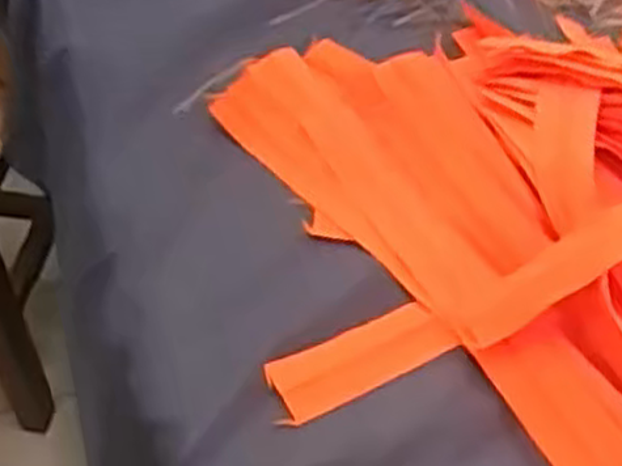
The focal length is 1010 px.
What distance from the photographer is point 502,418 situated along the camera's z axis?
1.523ft

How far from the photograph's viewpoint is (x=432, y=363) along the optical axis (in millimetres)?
477

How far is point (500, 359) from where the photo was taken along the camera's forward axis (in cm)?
47.2

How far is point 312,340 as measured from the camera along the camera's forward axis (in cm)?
47.9

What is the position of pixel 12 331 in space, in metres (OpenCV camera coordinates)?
(-0.382, 0.126, 1.268)

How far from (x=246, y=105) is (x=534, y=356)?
21.9 centimetres

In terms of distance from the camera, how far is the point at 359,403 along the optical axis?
0.458 meters

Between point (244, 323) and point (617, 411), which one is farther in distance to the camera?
point (244, 323)

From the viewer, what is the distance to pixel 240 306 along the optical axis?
19.79 inches

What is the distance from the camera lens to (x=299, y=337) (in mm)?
480

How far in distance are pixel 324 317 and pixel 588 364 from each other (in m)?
0.125

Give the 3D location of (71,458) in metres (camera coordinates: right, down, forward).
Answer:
(-0.329, 0.309, 1.353)

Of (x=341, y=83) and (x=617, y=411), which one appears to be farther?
(x=341, y=83)

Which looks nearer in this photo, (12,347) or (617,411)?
(617,411)

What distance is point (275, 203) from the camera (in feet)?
1.784

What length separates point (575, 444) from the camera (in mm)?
453

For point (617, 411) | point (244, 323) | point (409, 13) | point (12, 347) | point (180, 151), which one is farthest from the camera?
point (12, 347)

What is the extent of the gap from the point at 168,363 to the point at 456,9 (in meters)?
0.344

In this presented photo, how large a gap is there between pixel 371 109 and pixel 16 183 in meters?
0.962

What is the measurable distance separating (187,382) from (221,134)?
17.3 cm

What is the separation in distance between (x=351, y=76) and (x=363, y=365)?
0.206 metres

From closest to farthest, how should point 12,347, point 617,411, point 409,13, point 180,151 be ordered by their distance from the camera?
1. point 617,411
2. point 180,151
3. point 409,13
4. point 12,347

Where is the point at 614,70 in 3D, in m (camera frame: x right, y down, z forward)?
(0.161, -0.086, 0.547)
